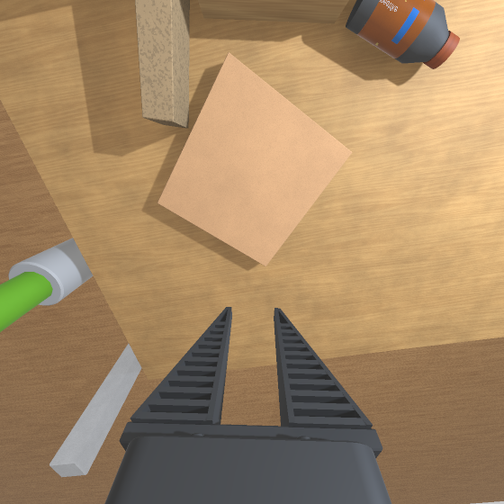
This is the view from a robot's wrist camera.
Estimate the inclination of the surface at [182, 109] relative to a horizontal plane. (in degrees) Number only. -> 90
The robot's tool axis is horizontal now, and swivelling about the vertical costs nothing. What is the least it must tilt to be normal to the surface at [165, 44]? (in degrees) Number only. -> 90
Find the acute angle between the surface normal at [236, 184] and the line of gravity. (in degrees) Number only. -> 0
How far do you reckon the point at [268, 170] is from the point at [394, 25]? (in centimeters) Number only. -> 19.1
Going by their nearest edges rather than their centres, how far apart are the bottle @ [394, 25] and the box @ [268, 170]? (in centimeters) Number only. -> 9.2
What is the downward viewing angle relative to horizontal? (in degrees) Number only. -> 66
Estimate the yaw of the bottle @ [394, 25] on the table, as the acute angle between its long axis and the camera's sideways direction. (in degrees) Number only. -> 24
